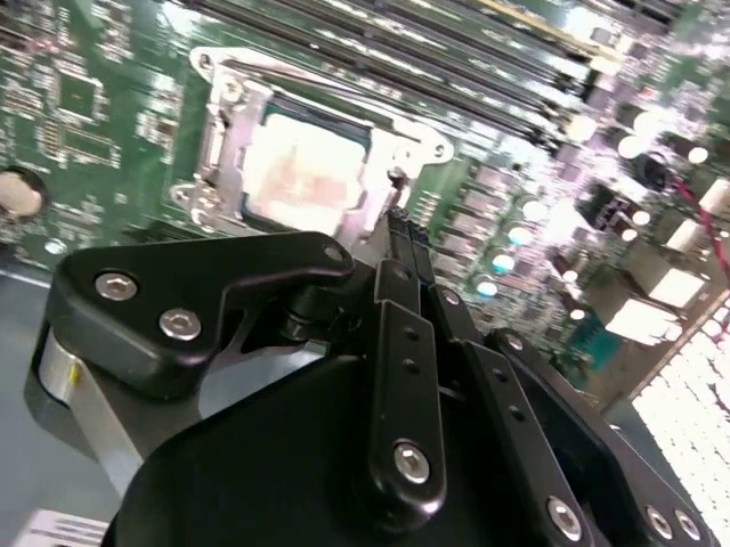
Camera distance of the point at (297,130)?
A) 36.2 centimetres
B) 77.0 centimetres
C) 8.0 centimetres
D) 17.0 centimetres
D
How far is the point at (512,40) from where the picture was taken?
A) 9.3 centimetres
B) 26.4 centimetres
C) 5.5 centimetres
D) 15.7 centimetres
D
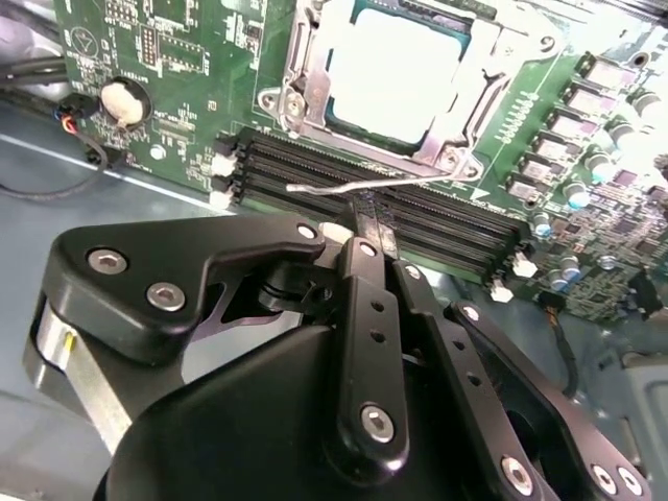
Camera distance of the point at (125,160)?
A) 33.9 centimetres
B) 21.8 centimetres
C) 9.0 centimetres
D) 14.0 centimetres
B
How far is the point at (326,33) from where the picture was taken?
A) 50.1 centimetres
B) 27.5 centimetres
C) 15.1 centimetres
C
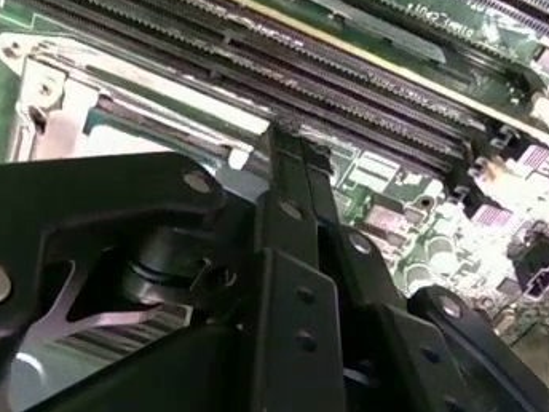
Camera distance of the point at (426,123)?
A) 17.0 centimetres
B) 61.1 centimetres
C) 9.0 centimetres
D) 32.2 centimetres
A
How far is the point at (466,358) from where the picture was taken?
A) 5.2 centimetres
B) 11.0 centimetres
B
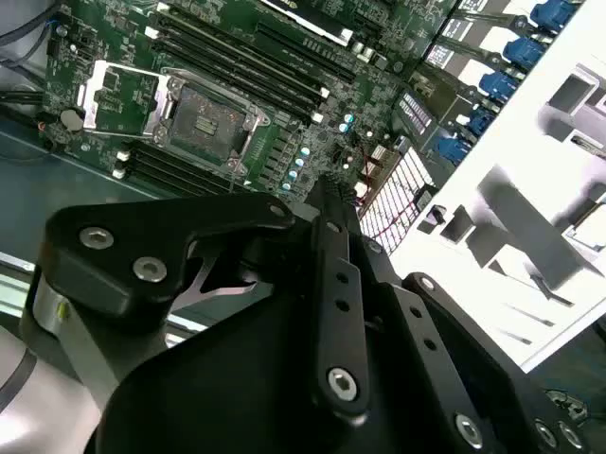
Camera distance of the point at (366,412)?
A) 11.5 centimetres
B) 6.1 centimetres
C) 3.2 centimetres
B
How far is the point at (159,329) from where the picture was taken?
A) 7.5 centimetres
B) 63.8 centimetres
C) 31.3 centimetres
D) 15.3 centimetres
A
